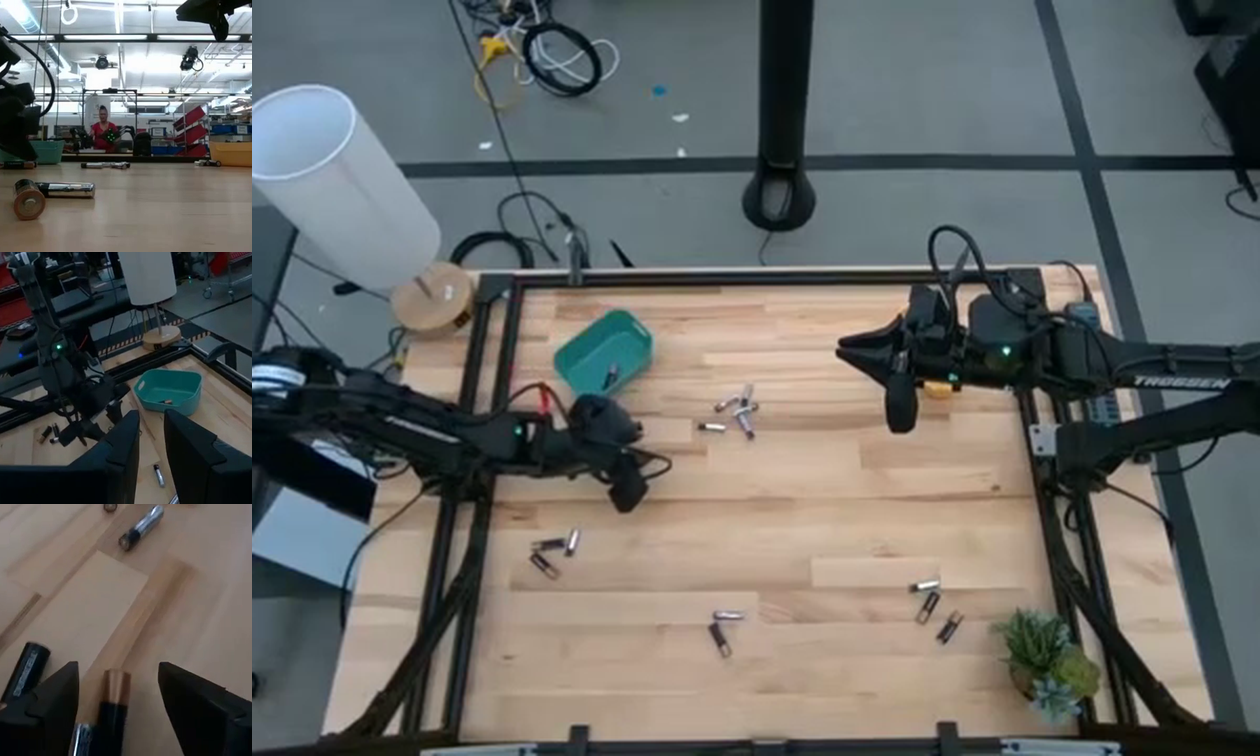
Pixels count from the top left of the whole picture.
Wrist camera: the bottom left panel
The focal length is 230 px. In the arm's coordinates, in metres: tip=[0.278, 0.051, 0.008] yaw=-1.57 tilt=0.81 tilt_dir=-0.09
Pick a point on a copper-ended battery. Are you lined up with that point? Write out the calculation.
Copper-ended battery: at (107, 713)
Spot straight below the gripper: (115, 676)
Offset right in the image ≈ -0.005 m
Offset up in the image ≈ -0.019 m
Image right, in the arm's axes = (cos(yaw), sin(yaw)) = (cos(-1.57), sin(-1.57)) = (0.001, -1.000)
Image up, in the arm's axes = (-sin(yaw), cos(yaw)) = (1.000, 0.001)
Move = offset right × image right + offset up × image up = -0.005 × (0.001, -1.000) + (-0.019) × (1.000, 0.001) = (-0.019, 0.005) m
Goal = tip + move = (0.278, 0.051) + (-0.019, 0.005) = (0.259, 0.056) m
Distance to move = √((-0.019)² + 0.005²) = 0.01965 m
Lined up (within 0.02 m)? 0.01965 < 0.02, so yes
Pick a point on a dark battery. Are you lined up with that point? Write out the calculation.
Dark battery: at (24, 672)
Spot straight below the gripper: (115, 676)
Offset right in the image ≈ -0.046 m
Offset up in the image ≈ -0.001 m
Image right, in the arm's axes = (cos(yaw), sin(yaw)) = (cos(-1.57), sin(-1.57)) = (0.001, -1.000)
Image up, in the arm's axes = (-sin(yaw), cos(yaw)) = (1.000, 0.001)
Move = offset right × image right + offset up × image up = -0.046 × (0.001, -1.000) + (-0.001) × (1.000, 0.001) = (-0.001, 0.046) m
Goal = tip + move = (0.278, 0.051) + (-0.001, 0.046) = (0.277, 0.097) m
Distance to move = √((-0.001)² + 0.046²) = 0.046 m
Lined up (within 0.02 m)? 0.046 ≥ 0.02, so no
